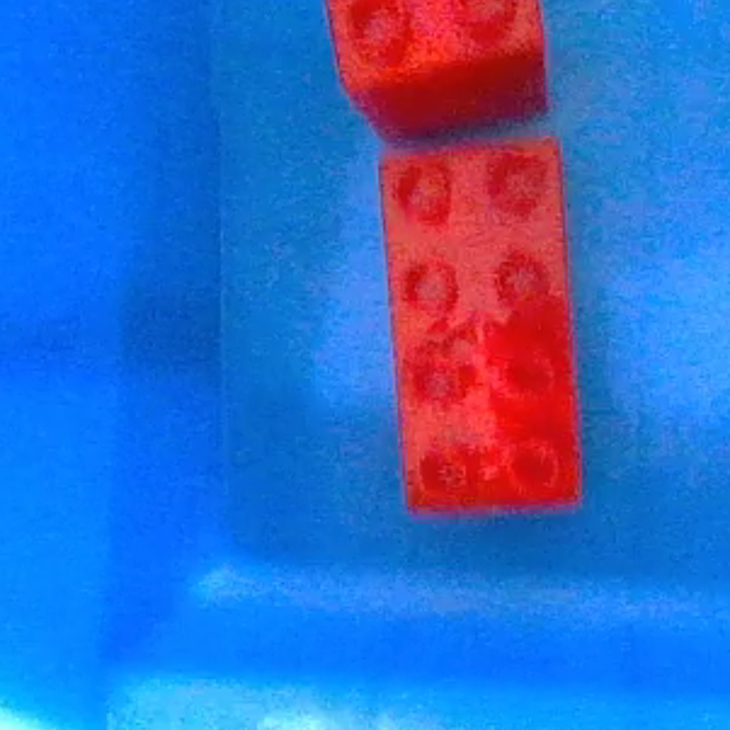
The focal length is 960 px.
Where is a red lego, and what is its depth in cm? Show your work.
Pixel: (474, 214)
Endpoints: (469, 149), (495, 509)
Apparent span = √((495 − 469)² + (509 − 149)²) = 361 px
Physical span ≈ 6.2 cm
Distance from the camera = focal length × physical span / apparent span = 960 × 6.2 / 361 = 16.5 cm
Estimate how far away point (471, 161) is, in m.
0.162
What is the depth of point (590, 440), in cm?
18.6
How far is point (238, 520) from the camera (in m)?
0.195
